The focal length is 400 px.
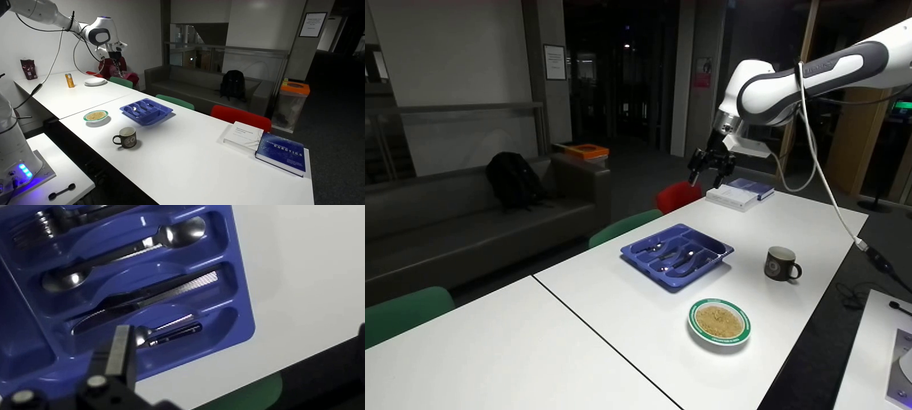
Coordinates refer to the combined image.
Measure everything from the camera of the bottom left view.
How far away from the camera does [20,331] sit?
51.2 cm

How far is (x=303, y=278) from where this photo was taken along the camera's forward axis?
0.59 m

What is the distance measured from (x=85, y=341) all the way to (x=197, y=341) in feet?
0.51

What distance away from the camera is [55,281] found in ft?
1.56

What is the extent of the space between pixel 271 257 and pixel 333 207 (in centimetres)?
10.3

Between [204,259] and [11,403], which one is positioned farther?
[204,259]

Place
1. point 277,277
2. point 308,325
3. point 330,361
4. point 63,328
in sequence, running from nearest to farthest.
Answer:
point 63,328 < point 277,277 < point 308,325 < point 330,361

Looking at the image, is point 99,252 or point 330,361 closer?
point 99,252

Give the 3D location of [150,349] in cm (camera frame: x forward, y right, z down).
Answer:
(57.7, -4.7, 6.0)

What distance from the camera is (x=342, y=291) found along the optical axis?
24.49 inches

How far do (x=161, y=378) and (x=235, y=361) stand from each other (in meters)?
0.12

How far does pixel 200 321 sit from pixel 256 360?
13.6cm

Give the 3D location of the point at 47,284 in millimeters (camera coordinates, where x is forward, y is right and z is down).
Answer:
(474, -161, -27)

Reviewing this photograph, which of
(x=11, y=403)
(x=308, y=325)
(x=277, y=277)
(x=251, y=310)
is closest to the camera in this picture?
(x=11, y=403)

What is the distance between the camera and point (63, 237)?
18.07 inches

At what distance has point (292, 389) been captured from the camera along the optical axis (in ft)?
2.33

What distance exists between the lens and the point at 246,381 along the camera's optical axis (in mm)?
673

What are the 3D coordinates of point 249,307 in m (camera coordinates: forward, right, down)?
(0.538, 0.088, 0.000)

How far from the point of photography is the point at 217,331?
565 millimetres

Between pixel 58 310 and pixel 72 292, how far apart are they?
2.8cm

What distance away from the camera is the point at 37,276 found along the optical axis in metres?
0.46

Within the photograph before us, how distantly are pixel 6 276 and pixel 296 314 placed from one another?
41.2 centimetres

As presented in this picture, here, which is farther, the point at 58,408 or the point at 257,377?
the point at 257,377
